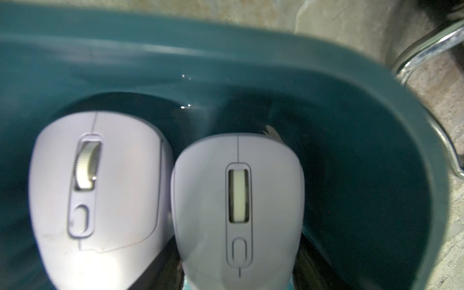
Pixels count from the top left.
Q: fingertips—the lavender mouse distance?
(A) 4.0 cm
(B) 2.0 cm
A: A
